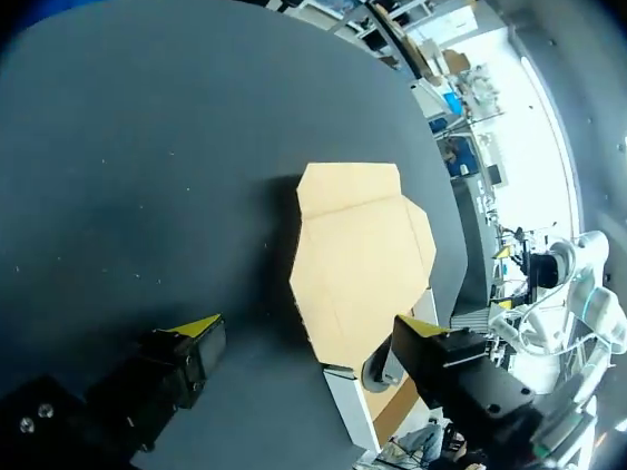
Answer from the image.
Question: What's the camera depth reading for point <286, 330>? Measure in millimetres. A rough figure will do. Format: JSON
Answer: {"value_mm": 185}

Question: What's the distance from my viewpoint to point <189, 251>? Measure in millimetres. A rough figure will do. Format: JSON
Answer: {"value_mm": 146}

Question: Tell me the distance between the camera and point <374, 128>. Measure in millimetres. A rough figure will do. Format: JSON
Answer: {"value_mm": 356}

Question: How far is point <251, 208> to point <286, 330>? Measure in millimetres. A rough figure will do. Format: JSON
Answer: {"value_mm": 105}

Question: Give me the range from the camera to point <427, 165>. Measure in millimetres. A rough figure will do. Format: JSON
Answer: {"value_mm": 509}

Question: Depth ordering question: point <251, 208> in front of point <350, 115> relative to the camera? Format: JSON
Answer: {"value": true}

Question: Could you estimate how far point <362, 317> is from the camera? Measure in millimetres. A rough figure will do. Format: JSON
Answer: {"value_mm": 194}

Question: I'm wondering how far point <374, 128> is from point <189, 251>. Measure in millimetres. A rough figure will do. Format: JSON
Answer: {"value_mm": 340}

